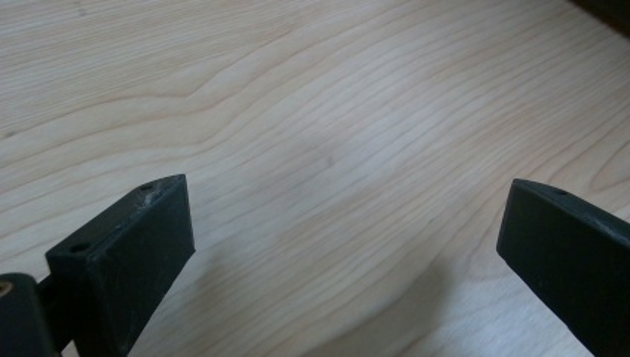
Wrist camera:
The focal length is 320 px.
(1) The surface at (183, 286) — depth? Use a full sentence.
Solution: Looking through the camera, the surface at (183, 286) is about 10.3 centimeters away.
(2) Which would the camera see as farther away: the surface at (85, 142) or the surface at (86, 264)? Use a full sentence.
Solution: Given the surface at (85, 142) and the surface at (86, 264), the farther one from the lens is the surface at (85, 142).
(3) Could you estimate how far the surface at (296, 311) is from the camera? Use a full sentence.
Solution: From where the picture was taken, the surface at (296, 311) is about 10.2 centimeters away.
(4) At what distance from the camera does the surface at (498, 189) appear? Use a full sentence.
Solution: The z-distance from the camera to the surface at (498, 189) is 12.5 centimeters.
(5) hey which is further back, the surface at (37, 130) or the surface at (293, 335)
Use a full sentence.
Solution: Of the surface at (37, 130) and the surface at (293, 335), the one sitting further away is the surface at (37, 130).
